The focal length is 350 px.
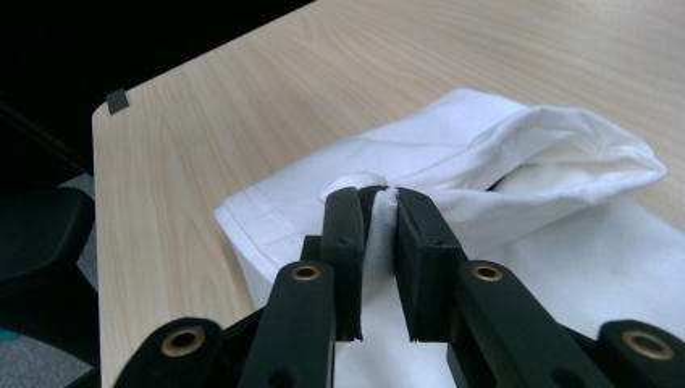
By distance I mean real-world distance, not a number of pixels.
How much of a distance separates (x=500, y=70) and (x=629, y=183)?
0.16 m

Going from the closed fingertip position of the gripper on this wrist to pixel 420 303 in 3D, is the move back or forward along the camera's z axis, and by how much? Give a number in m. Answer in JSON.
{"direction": "back", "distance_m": 0.037}

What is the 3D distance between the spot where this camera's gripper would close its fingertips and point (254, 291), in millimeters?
106

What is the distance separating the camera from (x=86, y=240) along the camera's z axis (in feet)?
0.92

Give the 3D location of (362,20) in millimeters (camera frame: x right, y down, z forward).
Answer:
(22, -184, 370)

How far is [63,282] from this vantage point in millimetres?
288

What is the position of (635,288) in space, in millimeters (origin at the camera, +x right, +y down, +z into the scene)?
(128, 41, 152)

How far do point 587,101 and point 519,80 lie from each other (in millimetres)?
47

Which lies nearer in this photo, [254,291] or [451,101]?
[254,291]

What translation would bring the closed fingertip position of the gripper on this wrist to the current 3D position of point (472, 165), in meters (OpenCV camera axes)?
(0.053, -0.020, 0.054)

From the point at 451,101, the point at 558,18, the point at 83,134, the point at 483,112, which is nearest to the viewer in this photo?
the point at 483,112

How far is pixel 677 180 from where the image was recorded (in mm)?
182

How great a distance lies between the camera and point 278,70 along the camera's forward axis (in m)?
0.34

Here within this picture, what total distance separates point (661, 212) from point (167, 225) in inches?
11.30

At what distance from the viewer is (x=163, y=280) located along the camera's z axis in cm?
21.2

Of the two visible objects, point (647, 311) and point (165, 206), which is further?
point (165, 206)

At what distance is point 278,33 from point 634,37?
0.33m

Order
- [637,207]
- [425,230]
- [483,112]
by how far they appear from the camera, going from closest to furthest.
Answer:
[425,230] < [637,207] < [483,112]

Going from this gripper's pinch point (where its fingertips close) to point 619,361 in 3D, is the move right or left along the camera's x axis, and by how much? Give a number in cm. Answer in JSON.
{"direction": "right", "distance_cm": 3.2}

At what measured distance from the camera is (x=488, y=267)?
0.235 ft

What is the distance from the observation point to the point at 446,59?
0.29 meters

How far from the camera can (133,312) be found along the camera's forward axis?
0.663ft

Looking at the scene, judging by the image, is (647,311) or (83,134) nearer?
(647,311)

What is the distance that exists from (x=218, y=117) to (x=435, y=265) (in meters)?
0.28

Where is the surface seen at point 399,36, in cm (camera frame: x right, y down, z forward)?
(5.5, -15.0, 33.3)

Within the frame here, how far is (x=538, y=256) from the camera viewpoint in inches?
6.67

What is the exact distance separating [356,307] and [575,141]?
151 mm
